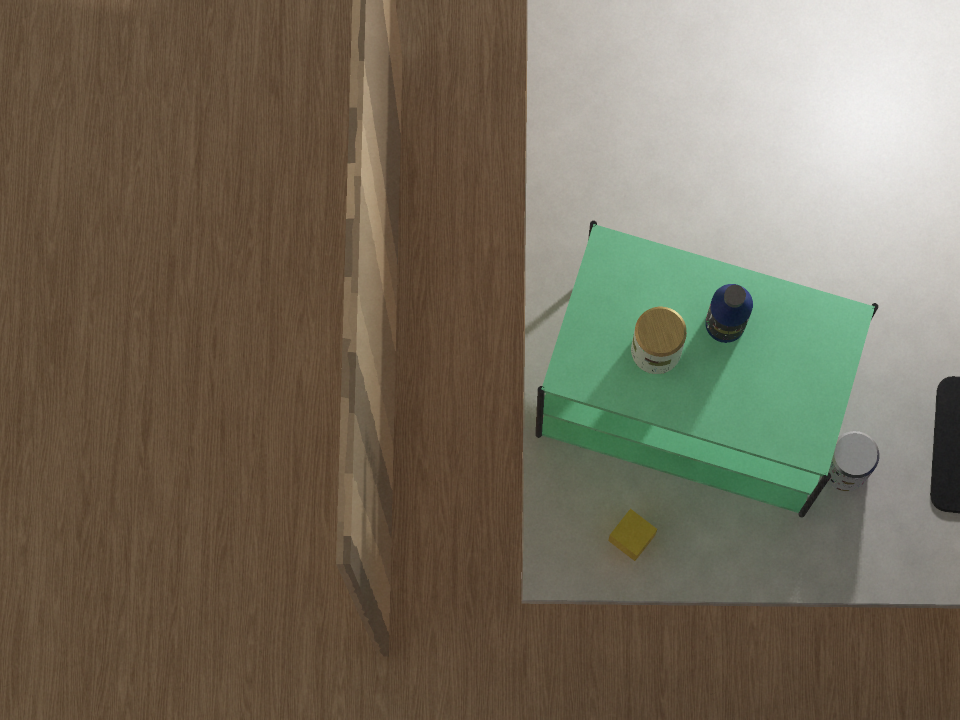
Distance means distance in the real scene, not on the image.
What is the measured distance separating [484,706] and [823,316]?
3.832ft

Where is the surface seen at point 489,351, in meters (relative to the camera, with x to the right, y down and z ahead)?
(0.018, -0.016, 4.315)

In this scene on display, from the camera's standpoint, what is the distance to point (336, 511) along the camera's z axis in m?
4.241

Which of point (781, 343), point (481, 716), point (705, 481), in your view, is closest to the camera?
point (781, 343)

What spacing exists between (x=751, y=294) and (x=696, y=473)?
36.1cm

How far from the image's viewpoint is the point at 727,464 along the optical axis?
3.444 meters

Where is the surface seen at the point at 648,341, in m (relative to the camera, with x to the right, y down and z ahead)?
(0.239, -0.026, 3.232)

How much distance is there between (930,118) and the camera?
3.745 metres

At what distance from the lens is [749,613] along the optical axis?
13.724 feet

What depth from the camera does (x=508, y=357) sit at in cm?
431.1

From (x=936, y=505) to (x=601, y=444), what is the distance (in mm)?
534

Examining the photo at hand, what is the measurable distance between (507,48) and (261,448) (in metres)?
0.927

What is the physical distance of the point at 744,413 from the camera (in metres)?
3.317

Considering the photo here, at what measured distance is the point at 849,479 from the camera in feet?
11.488

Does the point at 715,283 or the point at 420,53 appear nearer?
the point at 715,283

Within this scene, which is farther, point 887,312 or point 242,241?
point 242,241

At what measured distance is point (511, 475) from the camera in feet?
13.956
